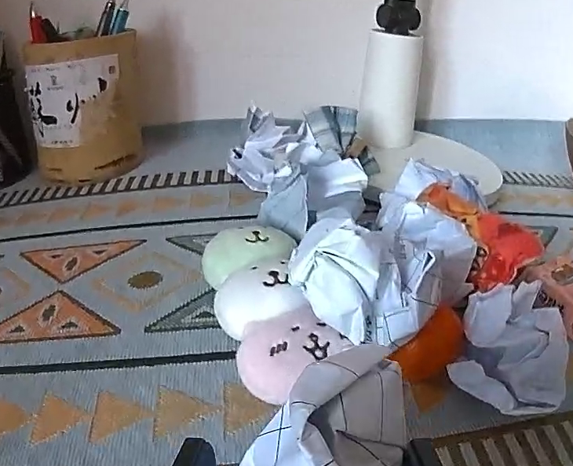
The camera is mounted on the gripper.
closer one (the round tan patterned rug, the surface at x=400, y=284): No round tan patterned rug in this image.
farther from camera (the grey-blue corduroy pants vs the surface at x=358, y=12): Not in this picture.
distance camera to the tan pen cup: 34 cm.
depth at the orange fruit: 18 cm.
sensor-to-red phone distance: Not in this picture.
